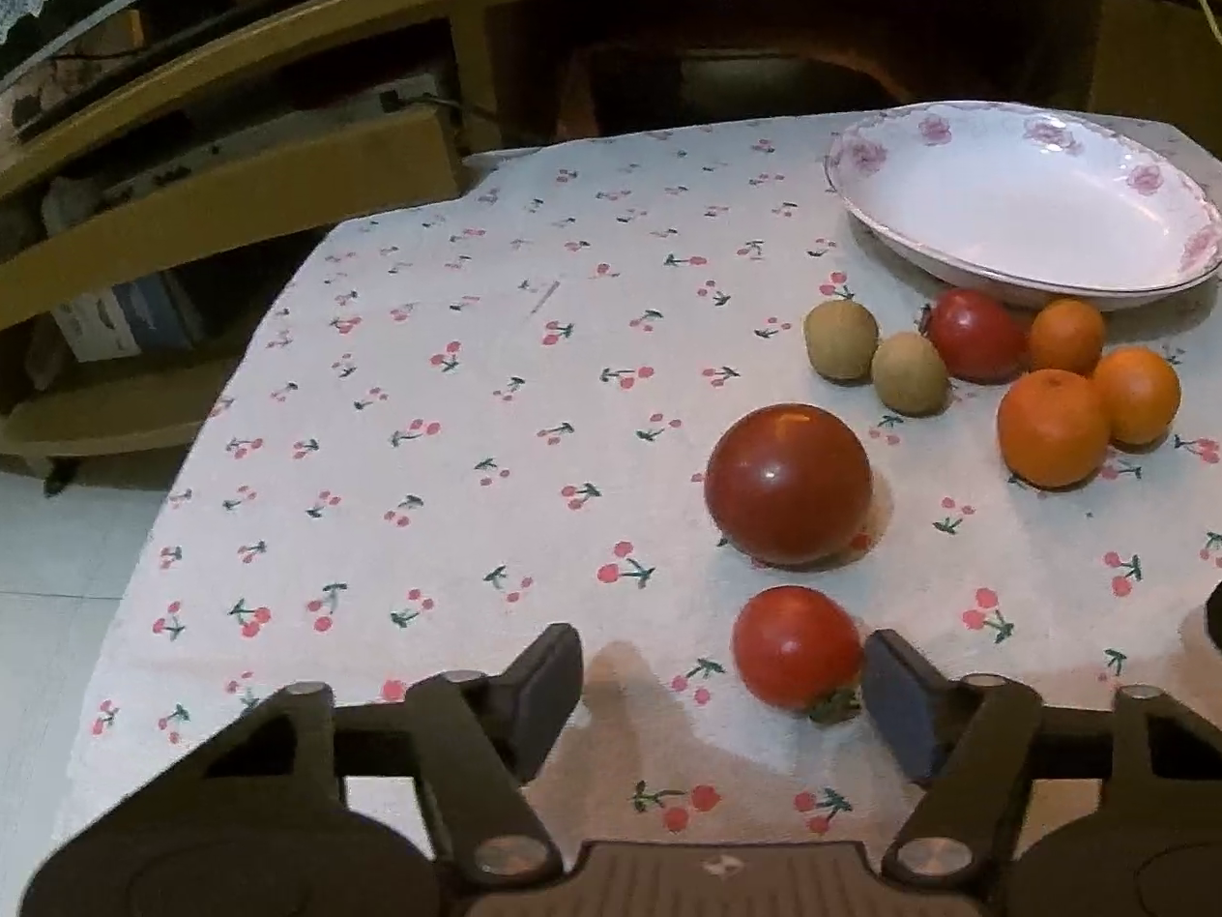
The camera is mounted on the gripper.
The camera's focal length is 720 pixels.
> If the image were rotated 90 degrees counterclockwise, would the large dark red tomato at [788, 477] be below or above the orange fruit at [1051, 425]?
Below.
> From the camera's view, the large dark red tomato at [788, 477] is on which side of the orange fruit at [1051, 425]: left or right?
Left.
